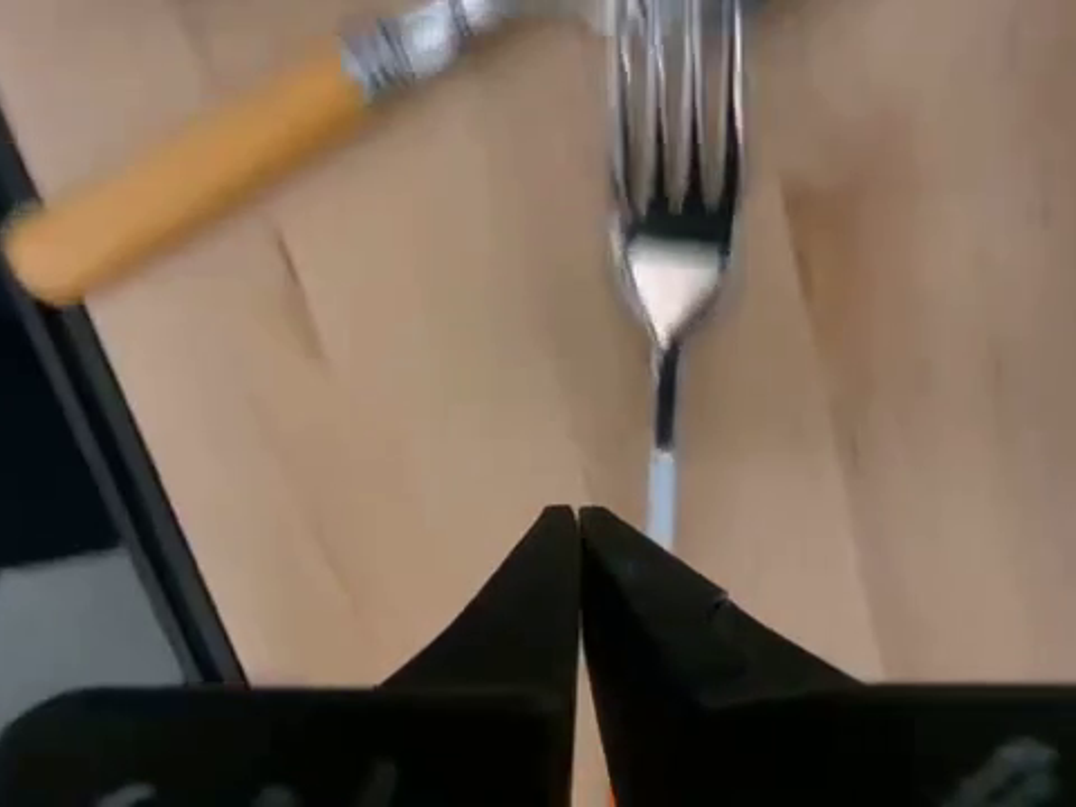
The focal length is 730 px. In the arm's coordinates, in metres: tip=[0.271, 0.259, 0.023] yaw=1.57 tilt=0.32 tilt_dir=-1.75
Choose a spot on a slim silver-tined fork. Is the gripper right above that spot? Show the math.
Slim silver-tined fork: pixel (666, 189)
Where the gripper would land: (625, 454)
Gap right in the image ≈ 0.005 m
Gap up in the image ≈ 0.049 m
Image right, in the arm's axes = (cos(yaw), sin(yaw)) = (cos(1.57), sin(1.57)) = (0.001, 1.000)
Image up, in the arm's axes = (-sin(yaw), cos(yaw)) = (-1.000, 0.001)
Move = gap right · image right + gap up · image up = 0.005 · (0.001, 1.000) + 0.049 · (-1.000, 0.001) = (-0.049, 0.005) m
Target = tip + move = (0.271, 0.259) + (-0.049, 0.005) = (0.222, 0.264) m
Distance to move = √((-0.049)² + 0.005²) = 0.049 m
Lined up (within 0.02 m)? 0.049 ≥ 0.02, so no
